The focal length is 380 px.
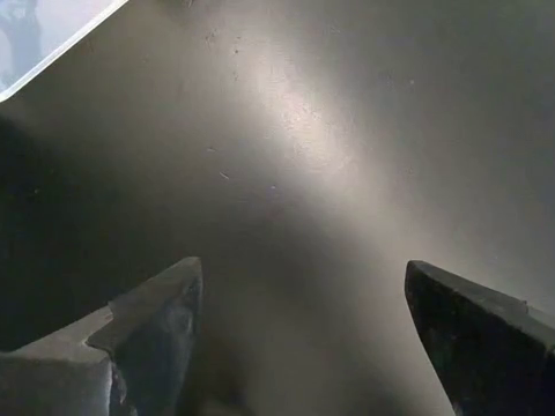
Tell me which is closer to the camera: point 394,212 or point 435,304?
point 435,304

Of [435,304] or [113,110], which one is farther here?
[113,110]

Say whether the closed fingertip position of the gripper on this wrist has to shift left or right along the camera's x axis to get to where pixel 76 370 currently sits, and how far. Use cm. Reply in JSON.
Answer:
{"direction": "left", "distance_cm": 3.5}

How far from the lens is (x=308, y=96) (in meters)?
0.209

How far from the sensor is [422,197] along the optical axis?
208mm

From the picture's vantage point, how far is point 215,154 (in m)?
0.209

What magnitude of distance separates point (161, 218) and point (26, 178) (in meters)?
0.082

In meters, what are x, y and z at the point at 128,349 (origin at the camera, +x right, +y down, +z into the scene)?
(-0.026, 0.024, 0.064)

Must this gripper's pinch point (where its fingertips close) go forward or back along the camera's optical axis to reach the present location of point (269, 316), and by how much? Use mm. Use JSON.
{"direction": "forward", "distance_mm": 98}

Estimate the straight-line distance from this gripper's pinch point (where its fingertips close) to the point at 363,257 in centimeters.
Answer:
10.7

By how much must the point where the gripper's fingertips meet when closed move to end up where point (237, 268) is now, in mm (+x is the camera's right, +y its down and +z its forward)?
(-30, 15, 98)

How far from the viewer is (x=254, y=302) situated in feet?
0.681

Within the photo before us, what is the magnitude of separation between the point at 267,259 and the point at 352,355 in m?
0.071

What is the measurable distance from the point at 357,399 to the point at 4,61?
27.6 cm

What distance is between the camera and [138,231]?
208mm

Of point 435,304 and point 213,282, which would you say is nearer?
point 435,304

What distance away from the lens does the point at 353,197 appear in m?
0.208

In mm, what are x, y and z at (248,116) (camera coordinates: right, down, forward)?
(-17, -51, 209)

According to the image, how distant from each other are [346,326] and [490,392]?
5.42 inches

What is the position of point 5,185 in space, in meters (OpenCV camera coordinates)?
(-0.156, -0.013, 0.208)

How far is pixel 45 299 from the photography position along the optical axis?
20.7 centimetres

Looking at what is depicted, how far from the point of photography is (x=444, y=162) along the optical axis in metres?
0.208

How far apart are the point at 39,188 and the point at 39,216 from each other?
0.052 ft

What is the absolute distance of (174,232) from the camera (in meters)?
0.208

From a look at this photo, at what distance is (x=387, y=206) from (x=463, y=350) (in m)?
0.133
